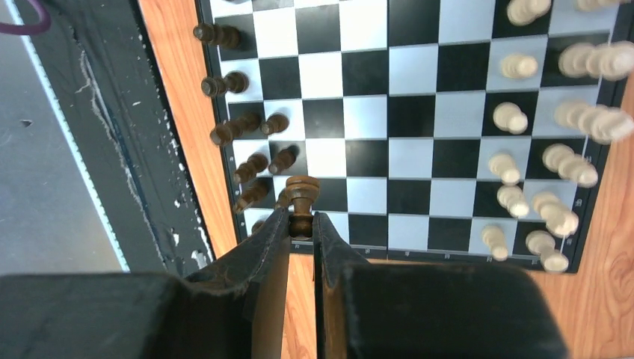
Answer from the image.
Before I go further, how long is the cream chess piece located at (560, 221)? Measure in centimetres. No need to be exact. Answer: Around 4 cm, longest side.
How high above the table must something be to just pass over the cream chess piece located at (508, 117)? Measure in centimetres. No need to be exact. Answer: Its top is 5 cm up.
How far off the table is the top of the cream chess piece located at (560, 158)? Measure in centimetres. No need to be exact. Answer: Its top is 6 cm up.
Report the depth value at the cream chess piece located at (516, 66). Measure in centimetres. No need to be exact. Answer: Approximately 18 cm.
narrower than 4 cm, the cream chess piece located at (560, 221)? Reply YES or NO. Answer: YES.
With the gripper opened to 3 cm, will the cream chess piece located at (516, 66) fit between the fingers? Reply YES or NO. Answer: YES.
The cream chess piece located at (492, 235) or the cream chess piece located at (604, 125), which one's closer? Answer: The cream chess piece located at (604, 125) is in front.
